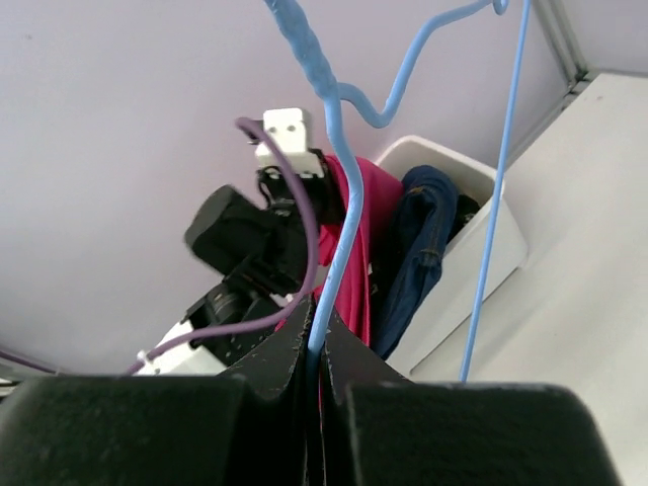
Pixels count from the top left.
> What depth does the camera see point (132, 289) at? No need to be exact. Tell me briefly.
Approximately 67 cm.
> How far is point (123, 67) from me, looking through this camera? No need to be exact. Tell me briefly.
Approximately 51 cm.
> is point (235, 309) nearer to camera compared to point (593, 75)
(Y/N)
Y
